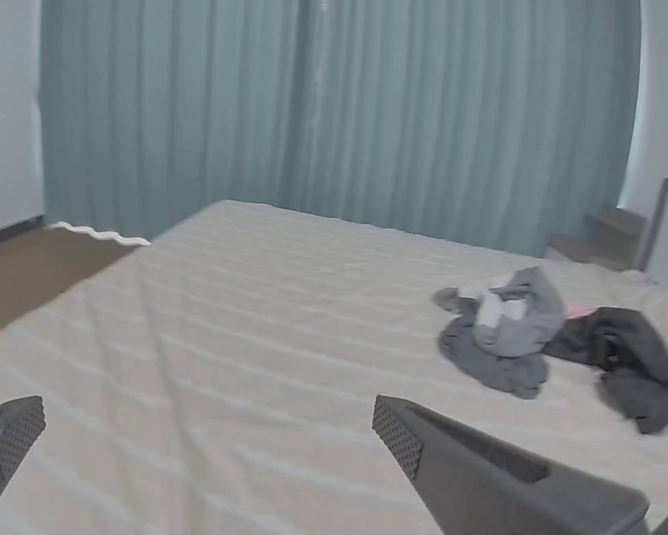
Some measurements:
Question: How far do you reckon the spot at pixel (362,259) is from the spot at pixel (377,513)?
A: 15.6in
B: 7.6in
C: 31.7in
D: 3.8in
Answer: C

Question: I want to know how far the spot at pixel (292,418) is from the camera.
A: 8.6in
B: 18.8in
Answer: B

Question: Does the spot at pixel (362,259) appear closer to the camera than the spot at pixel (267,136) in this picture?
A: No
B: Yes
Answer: B

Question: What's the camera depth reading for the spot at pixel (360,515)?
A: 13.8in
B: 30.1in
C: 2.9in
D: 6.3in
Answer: A

